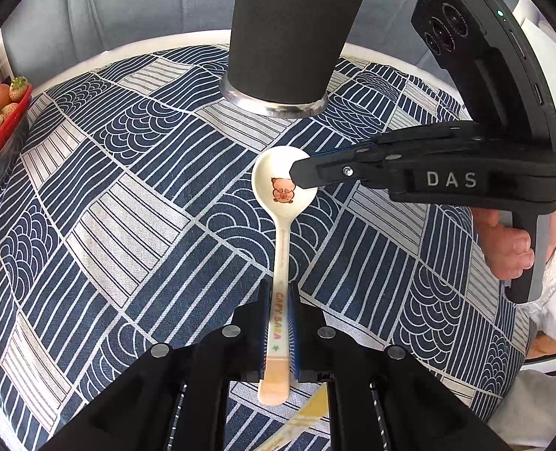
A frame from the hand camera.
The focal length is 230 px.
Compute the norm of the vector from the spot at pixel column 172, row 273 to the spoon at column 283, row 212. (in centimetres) 7.7 cm.
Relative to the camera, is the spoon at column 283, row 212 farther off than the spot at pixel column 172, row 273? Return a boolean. True
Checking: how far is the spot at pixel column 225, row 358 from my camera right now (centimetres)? 6.5 cm.
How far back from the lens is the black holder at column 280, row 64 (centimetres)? 15.3 cm.
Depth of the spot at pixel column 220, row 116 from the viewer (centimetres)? 18.3 cm.
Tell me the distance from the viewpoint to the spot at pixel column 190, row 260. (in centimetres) 12.7 cm.
